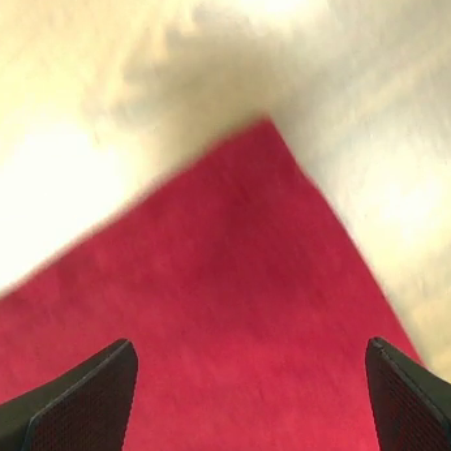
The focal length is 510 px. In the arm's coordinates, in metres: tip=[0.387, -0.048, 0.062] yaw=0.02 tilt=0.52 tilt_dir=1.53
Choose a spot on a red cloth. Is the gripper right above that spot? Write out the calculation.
Red cloth: at (245, 299)
Going straight down, the gripper lands at: (247, 292)
Gap right in the image ≈ -0.001 m
Gap up in the image ≈ -0.002 m
Image right, in the arm's axes = (cos(yaw), sin(yaw)) = (cos(0.02), sin(0.02)) = (1.000, 0.020)
Image up, in the arm's axes = (-sin(yaw), cos(yaw)) = (-0.020, 1.000)
Move = gap right * image right + gap up * image up = -0.001 * (1.000, 0.020) + (-0.002) * (-0.020, 1.000) = (-0.001, -0.002) m
New position = tip + move = (0.387, -0.048) + (-0.001, -0.002) = (0.386, -0.050) m
Length of the move = sqrt((-0.001)^2 + (-0.002)^2) = 0.002 m
Lined up (within 0.02 m)? 0.002 < 0.02, so yes
